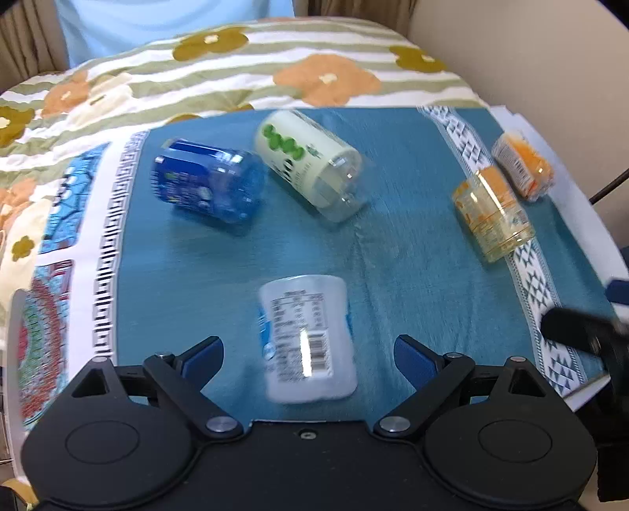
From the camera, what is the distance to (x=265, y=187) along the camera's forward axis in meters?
0.284

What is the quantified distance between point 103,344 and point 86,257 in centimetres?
9.8

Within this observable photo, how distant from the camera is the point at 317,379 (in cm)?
15.9

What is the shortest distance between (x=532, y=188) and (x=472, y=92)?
0.594 meters

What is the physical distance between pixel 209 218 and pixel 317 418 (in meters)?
0.201

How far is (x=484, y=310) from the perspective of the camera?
0.796ft

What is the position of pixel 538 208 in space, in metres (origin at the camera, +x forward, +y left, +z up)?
(0.301, -0.312, 0.088)

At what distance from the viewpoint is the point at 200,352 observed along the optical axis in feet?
0.385

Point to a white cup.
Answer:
(307, 338)

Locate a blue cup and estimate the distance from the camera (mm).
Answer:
(208, 183), 214 mm

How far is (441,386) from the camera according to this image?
0.076 meters

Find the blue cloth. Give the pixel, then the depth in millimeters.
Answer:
(393, 275), 252 millimeters

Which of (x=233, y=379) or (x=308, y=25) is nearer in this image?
(x=233, y=379)

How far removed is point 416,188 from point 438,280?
0.348 ft

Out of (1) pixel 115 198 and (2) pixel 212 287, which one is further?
(1) pixel 115 198

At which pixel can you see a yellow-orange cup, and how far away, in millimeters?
(491, 216), 227 millimeters

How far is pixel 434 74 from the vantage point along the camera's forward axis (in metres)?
0.697

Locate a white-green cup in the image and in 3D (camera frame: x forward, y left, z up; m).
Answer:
(311, 165), at (0.226, -0.002, 0.086)

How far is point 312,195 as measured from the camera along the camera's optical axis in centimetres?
24.0

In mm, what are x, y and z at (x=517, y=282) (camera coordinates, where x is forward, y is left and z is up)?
(257, -223, -10)

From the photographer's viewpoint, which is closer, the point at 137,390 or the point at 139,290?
the point at 137,390

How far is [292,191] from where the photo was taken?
0.282m

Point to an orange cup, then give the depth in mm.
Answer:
(523, 167), 276 mm
